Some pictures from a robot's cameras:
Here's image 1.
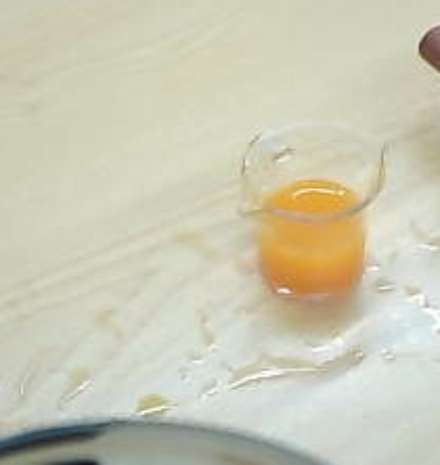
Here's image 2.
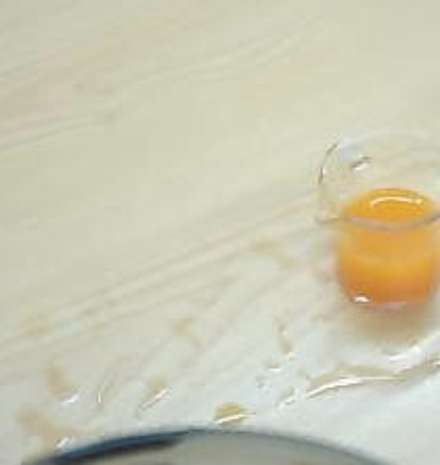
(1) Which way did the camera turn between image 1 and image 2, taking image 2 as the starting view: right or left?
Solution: right
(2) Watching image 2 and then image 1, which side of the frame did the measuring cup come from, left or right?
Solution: right
